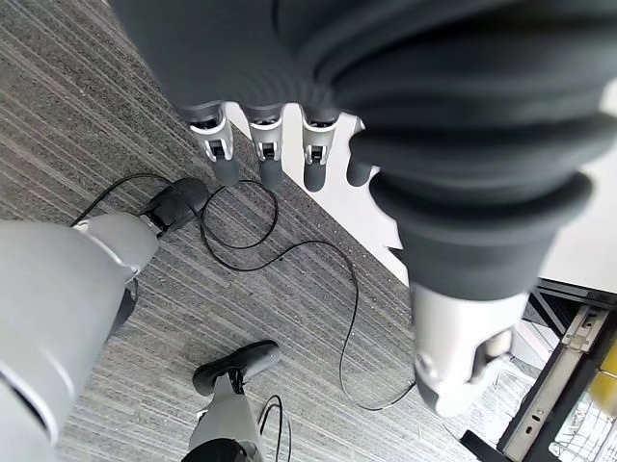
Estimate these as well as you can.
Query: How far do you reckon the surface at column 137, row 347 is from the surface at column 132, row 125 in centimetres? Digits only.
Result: 45.0
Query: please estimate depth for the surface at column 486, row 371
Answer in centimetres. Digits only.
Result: 8.0
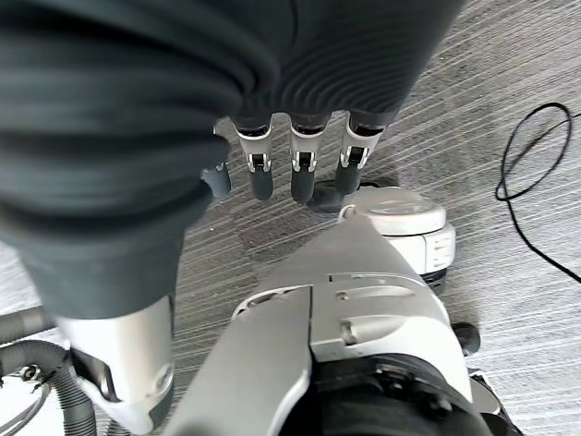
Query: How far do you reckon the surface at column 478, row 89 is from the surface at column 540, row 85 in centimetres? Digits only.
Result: 9.3
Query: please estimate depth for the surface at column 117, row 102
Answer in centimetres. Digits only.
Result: 4.2
